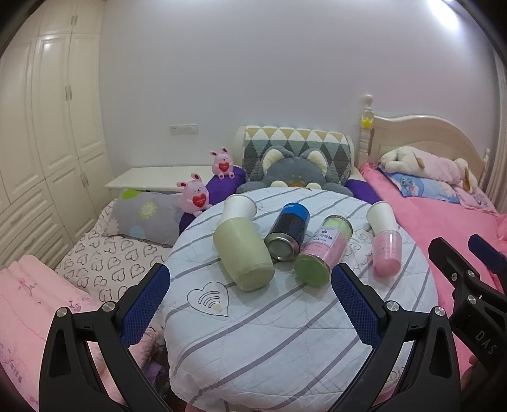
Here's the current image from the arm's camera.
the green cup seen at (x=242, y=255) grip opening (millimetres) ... 71
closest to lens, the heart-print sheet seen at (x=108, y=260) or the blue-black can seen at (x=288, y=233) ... blue-black can
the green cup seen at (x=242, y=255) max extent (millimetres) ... 119
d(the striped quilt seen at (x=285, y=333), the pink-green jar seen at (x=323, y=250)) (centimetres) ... 13.2
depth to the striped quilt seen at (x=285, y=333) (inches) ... 8.6
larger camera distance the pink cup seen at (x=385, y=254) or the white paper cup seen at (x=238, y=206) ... white paper cup
